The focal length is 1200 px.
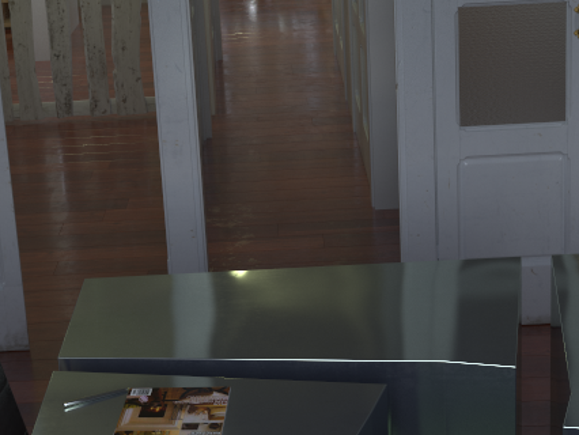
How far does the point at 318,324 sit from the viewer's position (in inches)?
115

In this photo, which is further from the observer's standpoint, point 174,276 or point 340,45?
point 340,45

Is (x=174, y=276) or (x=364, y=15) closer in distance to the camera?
(x=174, y=276)

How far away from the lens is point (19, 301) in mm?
4232

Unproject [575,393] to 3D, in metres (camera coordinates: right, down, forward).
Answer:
(0.59, 0.36, 2.56)

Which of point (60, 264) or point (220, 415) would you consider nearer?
point (220, 415)

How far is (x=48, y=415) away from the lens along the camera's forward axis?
258 centimetres

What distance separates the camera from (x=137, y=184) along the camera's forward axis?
588 cm

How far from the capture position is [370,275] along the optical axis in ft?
10.4

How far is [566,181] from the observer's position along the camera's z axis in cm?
413

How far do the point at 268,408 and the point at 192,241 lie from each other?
64.9 inches

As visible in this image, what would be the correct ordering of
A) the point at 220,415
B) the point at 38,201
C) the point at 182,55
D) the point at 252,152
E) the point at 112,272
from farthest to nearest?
the point at 252,152
the point at 38,201
the point at 112,272
the point at 182,55
the point at 220,415

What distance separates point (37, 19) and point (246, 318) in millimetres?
5834

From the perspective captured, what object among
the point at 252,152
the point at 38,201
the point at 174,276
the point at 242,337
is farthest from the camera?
the point at 252,152

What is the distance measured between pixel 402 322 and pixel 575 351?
40cm

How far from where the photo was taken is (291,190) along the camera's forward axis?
569 centimetres

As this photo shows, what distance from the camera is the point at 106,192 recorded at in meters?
5.79

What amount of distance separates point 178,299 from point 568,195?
166 cm

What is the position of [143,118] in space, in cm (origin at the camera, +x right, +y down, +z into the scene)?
(-85, -57, 693)

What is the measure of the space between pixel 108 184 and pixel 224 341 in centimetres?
317

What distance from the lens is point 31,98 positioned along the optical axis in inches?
272

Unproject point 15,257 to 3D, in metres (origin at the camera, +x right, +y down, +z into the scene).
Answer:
(-0.94, 0.14, 4.17)

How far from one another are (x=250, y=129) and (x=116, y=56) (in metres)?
0.92
